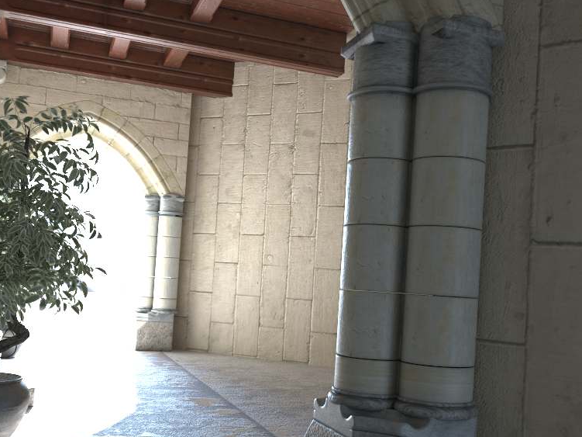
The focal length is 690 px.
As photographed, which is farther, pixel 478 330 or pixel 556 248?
pixel 478 330

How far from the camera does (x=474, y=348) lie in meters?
2.29

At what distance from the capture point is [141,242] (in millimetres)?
7890

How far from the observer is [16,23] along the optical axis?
23.8 ft

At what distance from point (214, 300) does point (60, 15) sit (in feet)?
11.1

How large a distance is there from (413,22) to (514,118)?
49 cm

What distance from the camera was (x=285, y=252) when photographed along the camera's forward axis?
7.49m

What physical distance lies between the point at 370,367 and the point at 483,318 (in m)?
0.44

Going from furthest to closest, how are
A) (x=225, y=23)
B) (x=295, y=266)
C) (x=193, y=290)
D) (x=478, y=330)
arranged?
(x=193, y=290) → (x=295, y=266) → (x=225, y=23) → (x=478, y=330)

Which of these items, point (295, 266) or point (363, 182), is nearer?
point (363, 182)

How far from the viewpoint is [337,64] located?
6.84 metres

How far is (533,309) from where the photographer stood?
2.28 meters

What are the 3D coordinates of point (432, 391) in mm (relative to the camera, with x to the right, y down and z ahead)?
(466, 568, 2215)

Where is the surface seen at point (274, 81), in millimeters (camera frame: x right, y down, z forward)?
(-180, -1516, 7786)

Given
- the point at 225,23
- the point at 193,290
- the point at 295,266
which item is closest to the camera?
the point at 225,23

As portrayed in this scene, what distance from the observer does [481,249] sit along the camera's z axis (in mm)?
2429

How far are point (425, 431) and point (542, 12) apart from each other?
1.47 m

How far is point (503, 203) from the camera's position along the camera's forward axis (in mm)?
2397

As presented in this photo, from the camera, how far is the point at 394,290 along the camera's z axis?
235cm

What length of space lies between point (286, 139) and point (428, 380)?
5.62 m

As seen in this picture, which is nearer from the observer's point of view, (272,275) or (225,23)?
(225,23)

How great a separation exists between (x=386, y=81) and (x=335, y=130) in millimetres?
5016

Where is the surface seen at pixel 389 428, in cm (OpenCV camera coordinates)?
(32, 67, 217)
